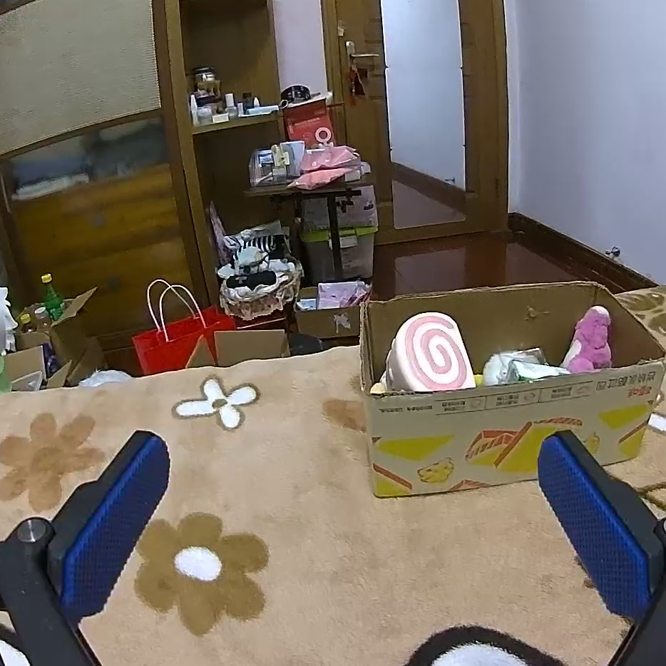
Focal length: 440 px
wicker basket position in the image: (261, 285)
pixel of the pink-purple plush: (592, 339)
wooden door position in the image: (418, 57)
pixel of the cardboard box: (510, 435)
